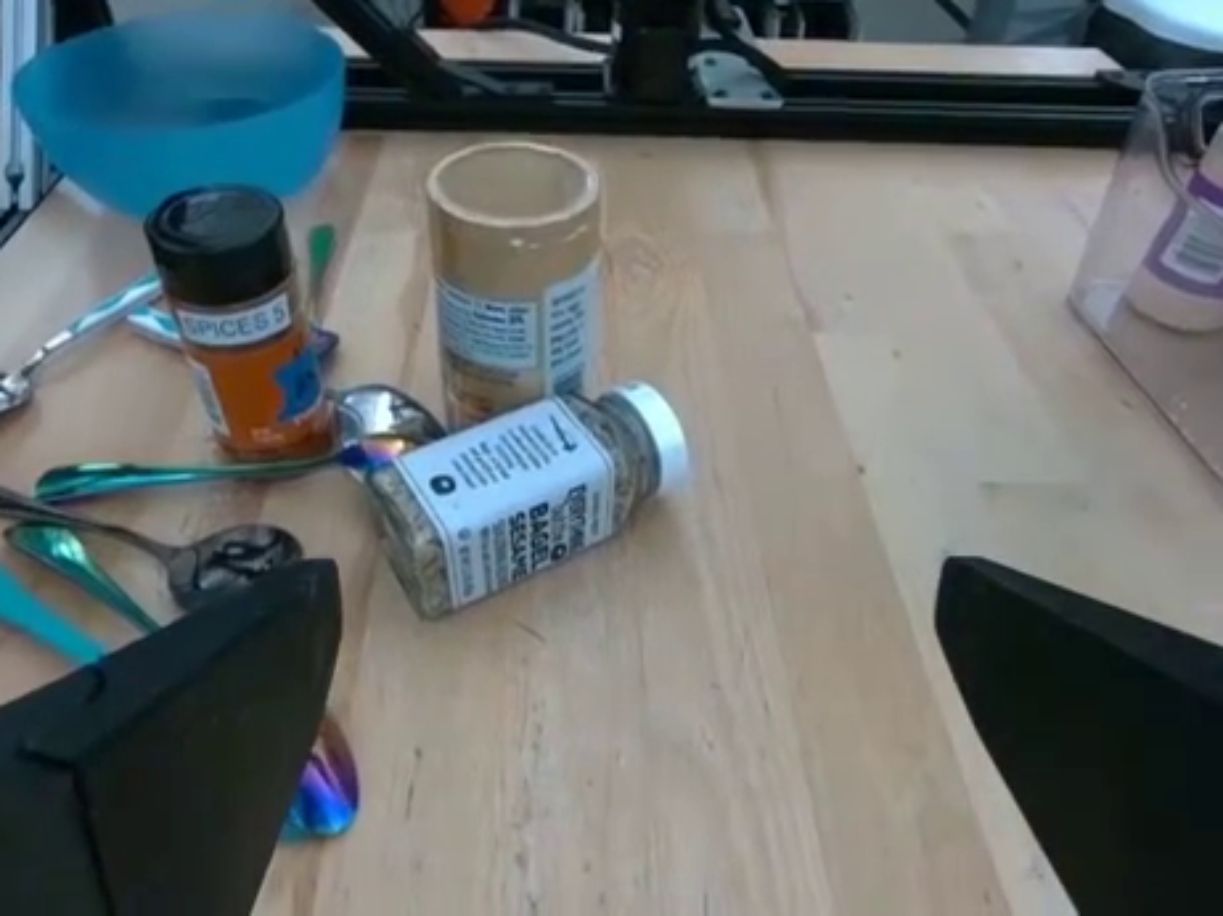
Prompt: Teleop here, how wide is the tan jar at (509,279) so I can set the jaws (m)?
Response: 0.056

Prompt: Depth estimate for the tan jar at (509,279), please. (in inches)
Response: 10.8

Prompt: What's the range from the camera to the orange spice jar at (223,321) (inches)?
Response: 11.0

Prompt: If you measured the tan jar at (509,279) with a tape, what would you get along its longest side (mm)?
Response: 90

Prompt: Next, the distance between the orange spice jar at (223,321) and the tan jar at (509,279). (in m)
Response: 0.095

